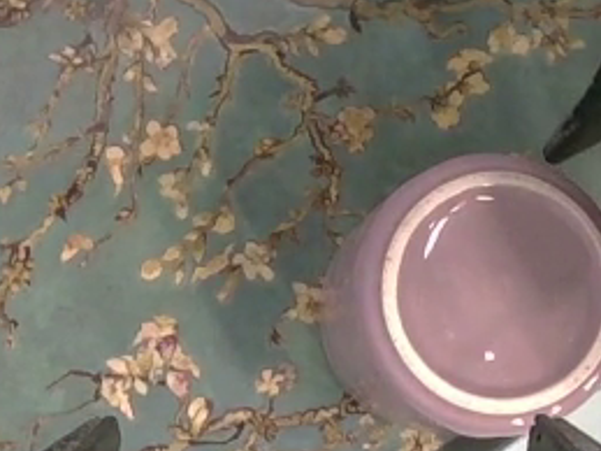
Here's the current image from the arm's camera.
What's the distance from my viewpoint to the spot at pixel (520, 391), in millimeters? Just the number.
255
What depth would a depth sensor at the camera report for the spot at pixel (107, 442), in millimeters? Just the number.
140
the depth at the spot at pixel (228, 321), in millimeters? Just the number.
339
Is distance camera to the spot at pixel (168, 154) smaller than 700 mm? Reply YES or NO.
YES
